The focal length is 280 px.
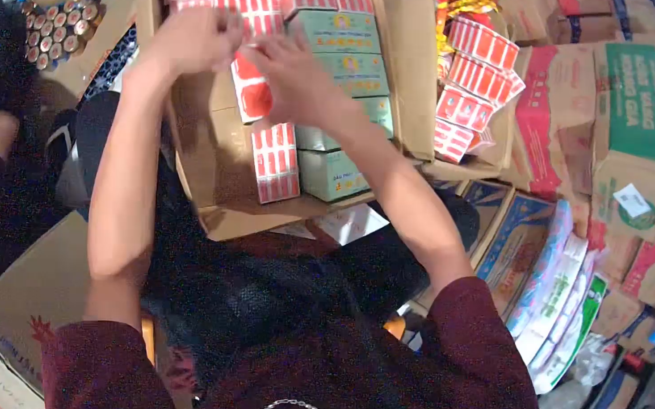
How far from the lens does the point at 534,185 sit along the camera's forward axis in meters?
0.709

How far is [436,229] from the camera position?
0.311 meters

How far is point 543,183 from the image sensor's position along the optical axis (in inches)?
26.34

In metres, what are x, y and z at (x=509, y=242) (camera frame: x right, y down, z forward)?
(0.578, 0.128, 0.728)

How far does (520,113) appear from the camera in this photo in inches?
21.75

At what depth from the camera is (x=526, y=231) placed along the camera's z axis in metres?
0.695

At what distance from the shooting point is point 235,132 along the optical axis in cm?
45.7

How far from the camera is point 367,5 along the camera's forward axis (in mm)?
376

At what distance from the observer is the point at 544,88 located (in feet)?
1.684

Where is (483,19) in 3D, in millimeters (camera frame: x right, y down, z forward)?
(338, -367, 405)

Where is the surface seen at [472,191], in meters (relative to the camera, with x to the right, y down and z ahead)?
(0.526, -0.038, 0.896)

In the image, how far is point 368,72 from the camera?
40.2cm
